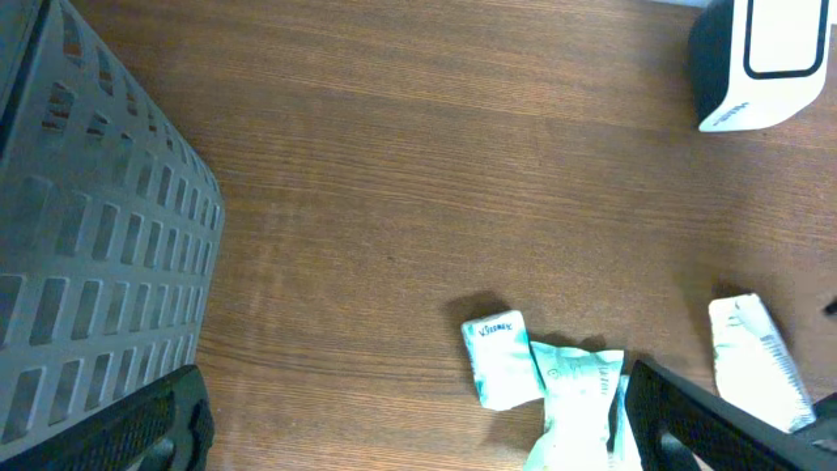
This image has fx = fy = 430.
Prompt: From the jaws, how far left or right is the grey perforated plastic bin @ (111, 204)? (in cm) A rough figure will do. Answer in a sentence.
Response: It comes to 16 cm to the left.

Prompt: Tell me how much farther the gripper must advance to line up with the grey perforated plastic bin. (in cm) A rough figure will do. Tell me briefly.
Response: 13 cm forward.

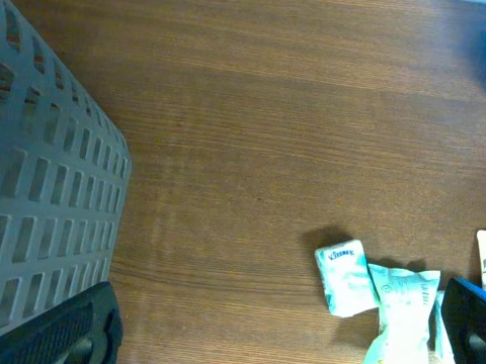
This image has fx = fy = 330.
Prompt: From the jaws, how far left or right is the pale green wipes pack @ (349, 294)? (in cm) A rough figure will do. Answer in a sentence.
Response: It comes to 7 cm to the right.

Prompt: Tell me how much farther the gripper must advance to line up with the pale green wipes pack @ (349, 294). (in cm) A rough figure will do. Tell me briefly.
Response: 20 cm forward.

